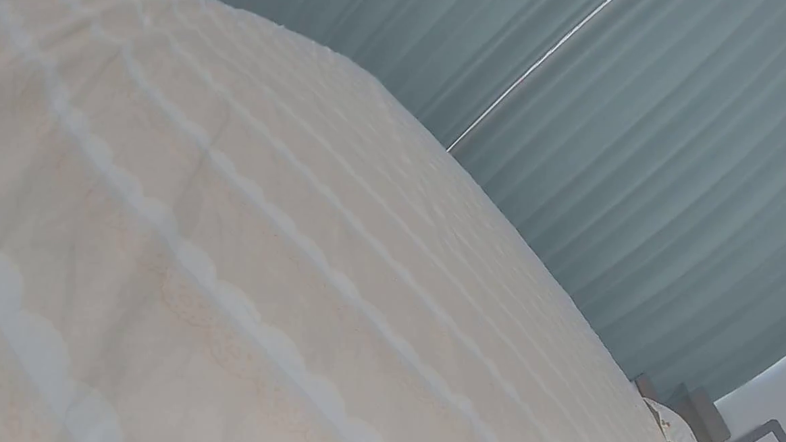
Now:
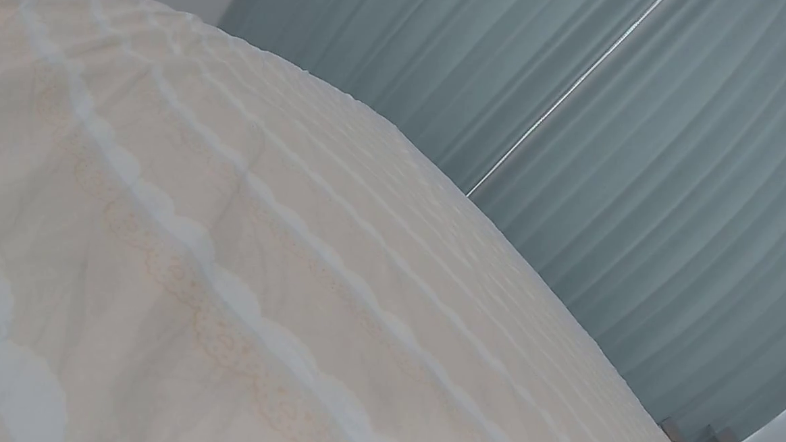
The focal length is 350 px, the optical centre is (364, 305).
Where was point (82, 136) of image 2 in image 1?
[61, 131]
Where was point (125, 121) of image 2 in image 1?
[98, 109]
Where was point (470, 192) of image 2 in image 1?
[452, 145]
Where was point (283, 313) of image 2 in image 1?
[235, 274]
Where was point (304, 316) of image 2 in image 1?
[253, 276]
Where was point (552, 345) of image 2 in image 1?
[514, 298]
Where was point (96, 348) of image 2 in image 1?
[86, 310]
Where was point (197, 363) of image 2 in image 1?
[163, 317]
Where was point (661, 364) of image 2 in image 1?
[638, 321]
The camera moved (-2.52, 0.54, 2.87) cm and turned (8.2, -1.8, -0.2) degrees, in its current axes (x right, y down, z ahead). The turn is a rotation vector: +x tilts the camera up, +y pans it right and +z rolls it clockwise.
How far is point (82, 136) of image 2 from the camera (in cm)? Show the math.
In image 1: (61, 131)
Lens distortion: too large to triangulate
Estimated depth ≈ 12.0 cm
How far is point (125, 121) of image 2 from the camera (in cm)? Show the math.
In image 1: (98, 109)
Lens distortion: too large to triangulate
Estimated depth ≈ 14.9 cm
